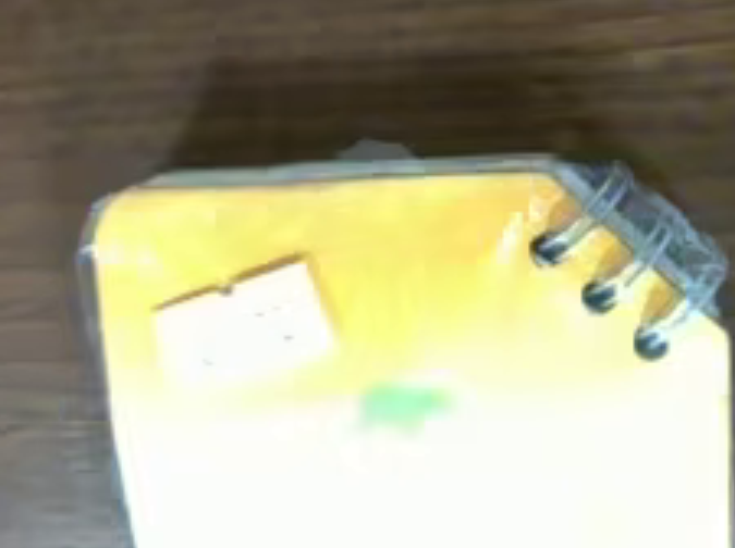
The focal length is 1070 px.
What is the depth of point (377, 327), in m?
0.132
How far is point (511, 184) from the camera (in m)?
0.126
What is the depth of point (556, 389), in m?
0.131
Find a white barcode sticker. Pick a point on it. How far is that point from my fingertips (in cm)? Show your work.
Where the fingertips would meet: at (418, 498), depth ≈ 9.5 cm
White barcode sticker: at (240, 334), depth ≈ 13.6 cm
Ahead = object depth − fingertip depth = 13.6 − 9.5 = 4.1 cm
Right of the fingertips ≈ -2.3 cm
Down from the fingertips ≈ -0.7 cm
Total distance = √(ahead² + right² + down²) = √(4.1² + (-2.3)² + (-0.7)²) = 4.8 cm
